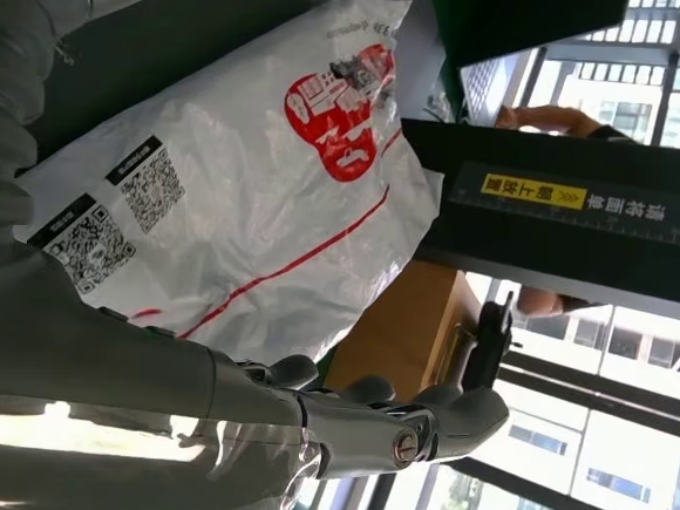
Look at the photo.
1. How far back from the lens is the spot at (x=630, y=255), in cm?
The estimated depth of the spot at (x=630, y=255) from the camera is 40.1 centimeters.
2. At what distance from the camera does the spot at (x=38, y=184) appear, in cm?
The spot at (x=38, y=184) appears at a camera distance of 23.7 centimeters.
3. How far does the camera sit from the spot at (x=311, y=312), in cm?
The spot at (x=311, y=312) has a depth from the camera of 32.2 centimeters.
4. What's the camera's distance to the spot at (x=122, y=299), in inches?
The spot at (x=122, y=299) lies at roughly 10.3 inches from the camera.
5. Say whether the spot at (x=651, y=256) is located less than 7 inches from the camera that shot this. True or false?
false
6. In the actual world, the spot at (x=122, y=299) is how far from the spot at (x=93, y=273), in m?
Taking depth into account, the spot at (x=122, y=299) and the spot at (x=93, y=273) are 0.022 meters apart.
